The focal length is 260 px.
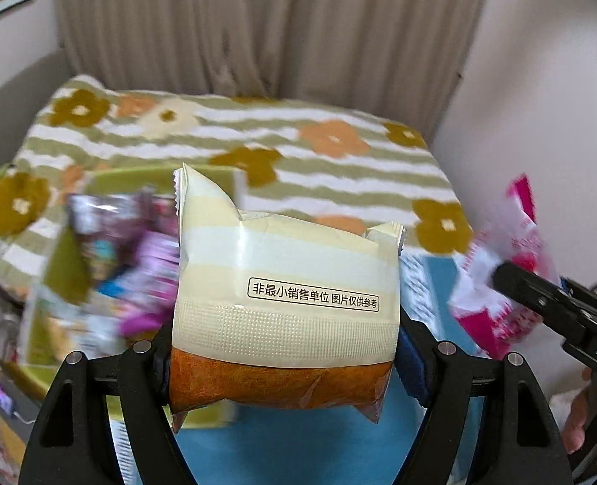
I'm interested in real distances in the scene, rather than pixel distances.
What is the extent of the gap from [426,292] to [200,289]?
1.404 feet

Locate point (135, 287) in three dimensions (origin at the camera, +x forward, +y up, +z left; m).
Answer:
(0.184, -0.040, 0.135)

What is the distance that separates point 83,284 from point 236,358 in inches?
14.38

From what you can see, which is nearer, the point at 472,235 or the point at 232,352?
the point at 232,352

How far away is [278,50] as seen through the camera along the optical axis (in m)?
0.94

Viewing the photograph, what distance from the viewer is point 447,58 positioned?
0.87 m

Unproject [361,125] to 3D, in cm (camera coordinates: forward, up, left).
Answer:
(105.3, 51.7, -28.3)

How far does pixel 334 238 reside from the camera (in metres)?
0.09

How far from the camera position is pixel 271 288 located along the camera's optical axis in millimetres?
77

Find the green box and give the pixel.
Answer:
[69,273]

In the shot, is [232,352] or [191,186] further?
[191,186]

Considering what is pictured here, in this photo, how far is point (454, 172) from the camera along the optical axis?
1059mm

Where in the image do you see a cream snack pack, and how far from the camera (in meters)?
(283, 290), 0.077 meters

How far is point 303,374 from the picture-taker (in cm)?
7.4

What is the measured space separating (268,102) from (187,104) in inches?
14.18

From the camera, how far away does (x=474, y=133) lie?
2.925ft

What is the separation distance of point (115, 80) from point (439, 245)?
1.70 meters

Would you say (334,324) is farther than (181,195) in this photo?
No

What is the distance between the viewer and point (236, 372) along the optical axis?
7.1 centimetres
